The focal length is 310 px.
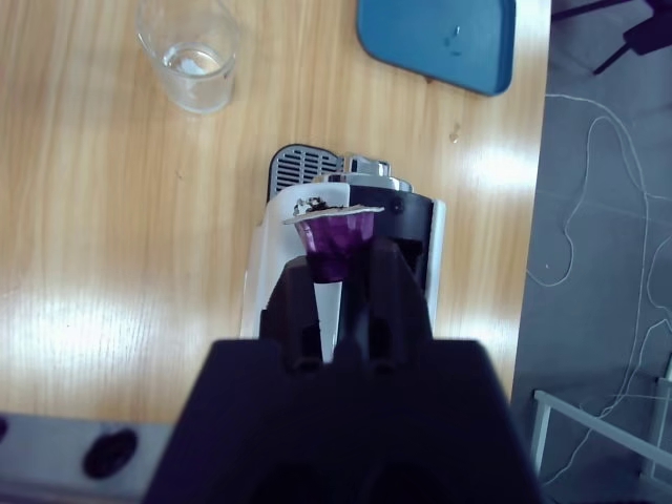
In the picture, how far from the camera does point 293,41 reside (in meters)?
0.339

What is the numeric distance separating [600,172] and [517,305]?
173.8 centimetres

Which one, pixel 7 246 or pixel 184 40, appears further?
pixel 184 40

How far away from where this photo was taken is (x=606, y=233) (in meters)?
1.734

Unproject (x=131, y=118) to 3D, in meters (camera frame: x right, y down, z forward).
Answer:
(-0.200, -0.140, 0.290)

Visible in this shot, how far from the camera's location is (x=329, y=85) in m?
0.357

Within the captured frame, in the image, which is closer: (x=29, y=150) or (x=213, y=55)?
(x=29, y=150)

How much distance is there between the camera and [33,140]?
264mm

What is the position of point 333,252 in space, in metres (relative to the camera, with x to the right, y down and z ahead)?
(-0.004, -0.005, 0.114)

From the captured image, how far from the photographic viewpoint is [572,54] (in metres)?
1.542

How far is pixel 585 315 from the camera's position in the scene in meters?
1.711

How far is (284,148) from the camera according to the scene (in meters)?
0.319

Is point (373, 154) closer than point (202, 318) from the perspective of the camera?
No

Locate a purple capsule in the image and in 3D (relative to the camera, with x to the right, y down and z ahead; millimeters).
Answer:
(336,238), at (-3, -10, 113)

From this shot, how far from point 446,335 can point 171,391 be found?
13.78 inches

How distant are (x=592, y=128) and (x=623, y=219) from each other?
0.573m

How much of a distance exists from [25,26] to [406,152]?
15.60 inches

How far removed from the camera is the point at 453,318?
0.448 metres
